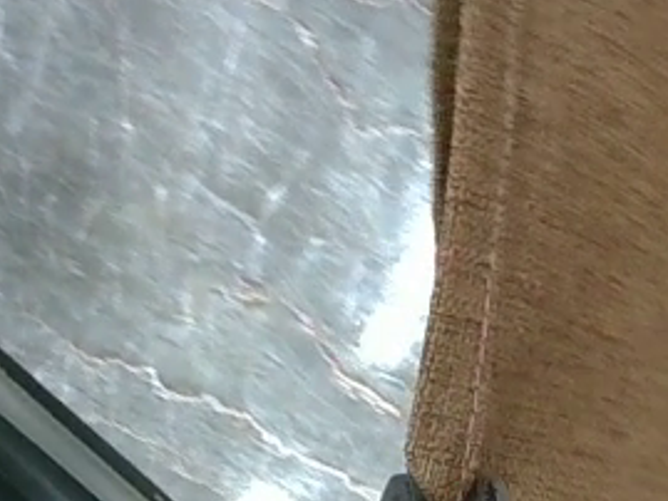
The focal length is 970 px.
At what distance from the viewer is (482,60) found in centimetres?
17.1

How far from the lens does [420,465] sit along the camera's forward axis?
0.14 m

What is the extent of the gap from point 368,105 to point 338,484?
9.3 cm

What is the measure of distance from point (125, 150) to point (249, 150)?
3.6 centimetres

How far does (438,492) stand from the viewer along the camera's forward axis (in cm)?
13.2

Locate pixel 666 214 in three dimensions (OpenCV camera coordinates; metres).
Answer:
(0.061, -0.007, 0.175)

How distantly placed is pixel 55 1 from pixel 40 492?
0.442 ft

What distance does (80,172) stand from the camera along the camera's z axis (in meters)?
0.26

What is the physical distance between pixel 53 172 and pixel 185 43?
5.3cm

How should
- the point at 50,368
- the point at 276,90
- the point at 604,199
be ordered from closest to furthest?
the point at 604,199
the point at 276,90
the point at 50,368

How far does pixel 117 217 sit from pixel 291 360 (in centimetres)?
5.8

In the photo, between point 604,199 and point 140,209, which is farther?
point 140,209

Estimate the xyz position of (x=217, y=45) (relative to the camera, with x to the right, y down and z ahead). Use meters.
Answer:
(-0.026, -0.046, 0.235)

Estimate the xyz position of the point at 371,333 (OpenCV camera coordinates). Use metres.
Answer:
(0.009, 0.020, 0.229)

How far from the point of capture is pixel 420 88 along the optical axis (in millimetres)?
214

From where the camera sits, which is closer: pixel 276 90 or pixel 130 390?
pixel 276 90

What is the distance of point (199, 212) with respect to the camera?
245 millimetres

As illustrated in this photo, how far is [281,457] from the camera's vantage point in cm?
24.7

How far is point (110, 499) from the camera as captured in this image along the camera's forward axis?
10.95 inches

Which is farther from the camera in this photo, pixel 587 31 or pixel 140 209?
pixel 140 209

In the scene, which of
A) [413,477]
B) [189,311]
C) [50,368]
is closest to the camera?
[413,477]

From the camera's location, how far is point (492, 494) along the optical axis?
5.06 inches

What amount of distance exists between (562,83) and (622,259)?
0.108 feet
